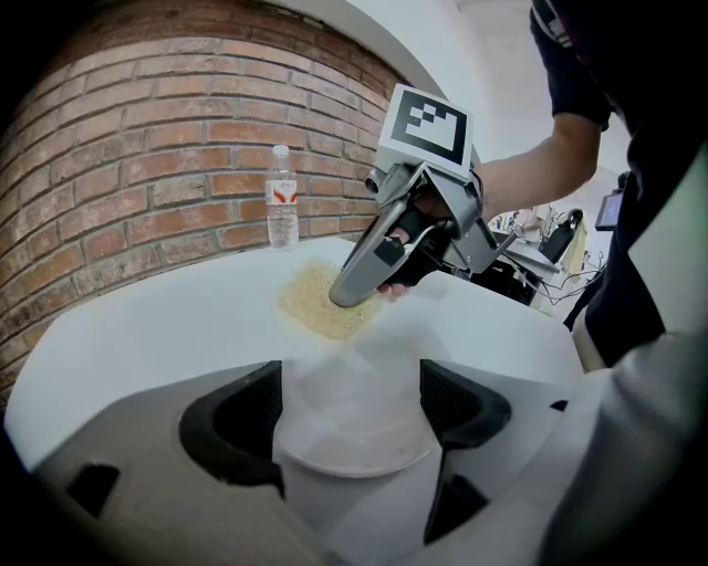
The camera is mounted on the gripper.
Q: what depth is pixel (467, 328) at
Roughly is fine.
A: Approx. 6 inches.
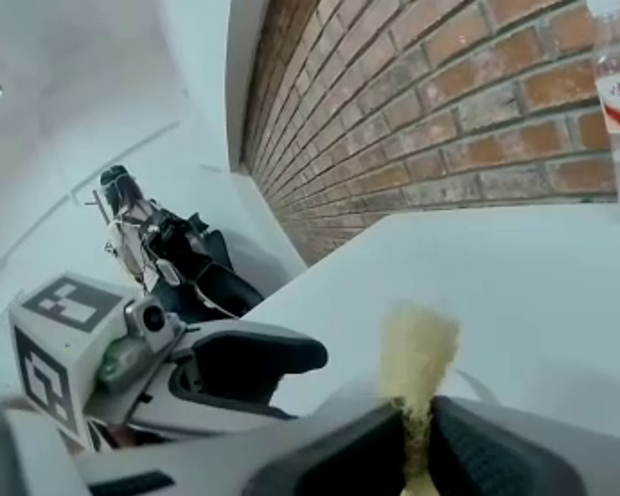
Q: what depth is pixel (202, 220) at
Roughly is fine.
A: Approx. 109 inches.
